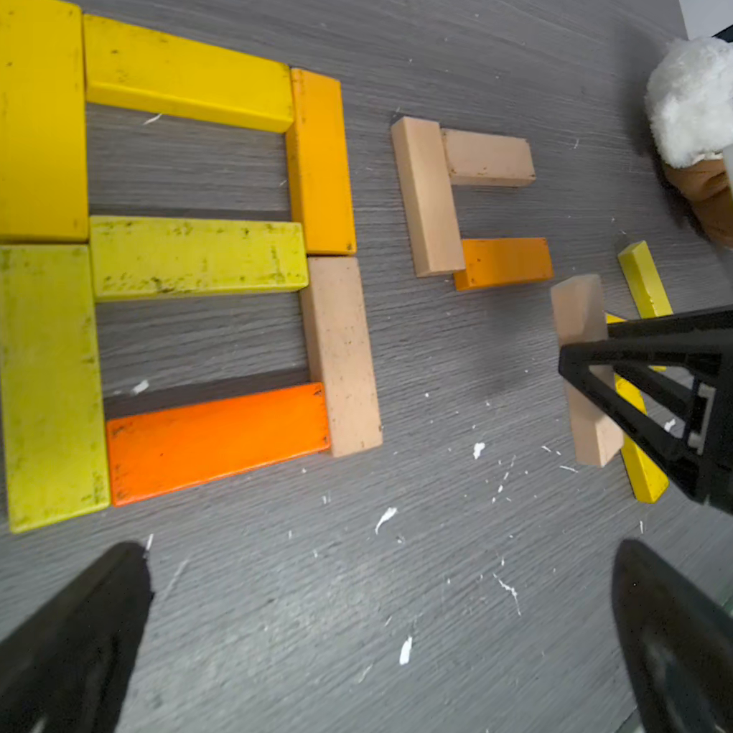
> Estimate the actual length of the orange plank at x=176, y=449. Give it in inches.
3.5 inches
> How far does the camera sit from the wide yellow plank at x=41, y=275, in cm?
16.9 centimeters
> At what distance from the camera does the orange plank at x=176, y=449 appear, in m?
0.184 meters
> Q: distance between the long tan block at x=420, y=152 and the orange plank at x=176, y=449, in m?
0.202 meters
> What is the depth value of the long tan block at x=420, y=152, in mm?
290 millimeters
